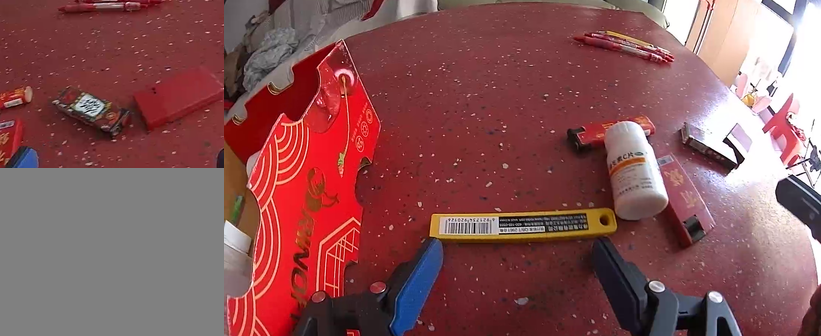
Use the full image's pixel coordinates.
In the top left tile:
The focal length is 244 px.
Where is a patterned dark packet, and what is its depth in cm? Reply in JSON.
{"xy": [91, 111], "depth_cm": 19.1}
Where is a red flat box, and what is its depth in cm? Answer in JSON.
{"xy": [180, 98], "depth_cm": 18.3}
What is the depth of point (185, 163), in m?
0.15
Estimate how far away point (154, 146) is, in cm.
16.9
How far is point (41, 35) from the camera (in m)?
0.32
